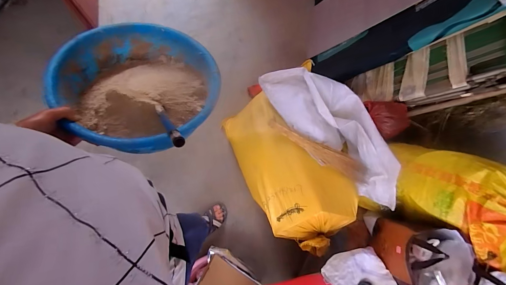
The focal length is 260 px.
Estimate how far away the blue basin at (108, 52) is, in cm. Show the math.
Opposite edges: (43, 87), (220, 87)
Actual size ≈ 43.3 cm
Apparent size = 220 − 43 = 177 px
Depth = focal length × actual size / apparent size = 260 × 43.3 / 177 = 63.6 cm
